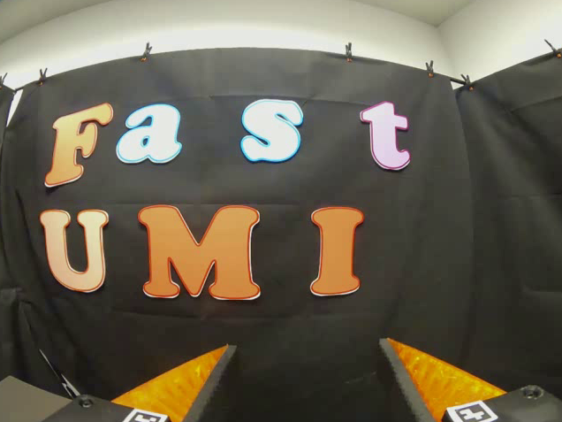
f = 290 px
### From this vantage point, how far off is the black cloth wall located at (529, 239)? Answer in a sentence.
Along the camera's viewing axis, the black cloth wall located at (529, 239) is 66.5cm out.

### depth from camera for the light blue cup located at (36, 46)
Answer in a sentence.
I can't tell, because I don't see any light blue cup.

